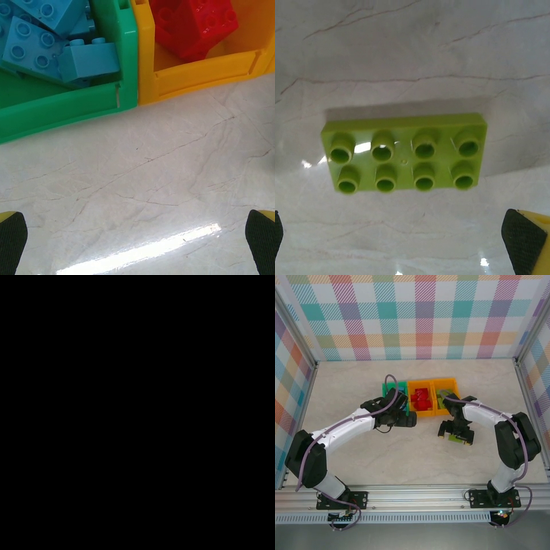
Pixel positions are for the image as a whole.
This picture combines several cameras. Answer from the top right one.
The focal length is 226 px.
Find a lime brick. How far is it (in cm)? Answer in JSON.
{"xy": [405, 152], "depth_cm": 9.0}
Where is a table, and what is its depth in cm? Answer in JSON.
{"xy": [379, 51], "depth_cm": 8.0}
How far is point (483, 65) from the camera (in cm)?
8.1
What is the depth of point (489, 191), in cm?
11.3
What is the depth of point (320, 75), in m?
0.085
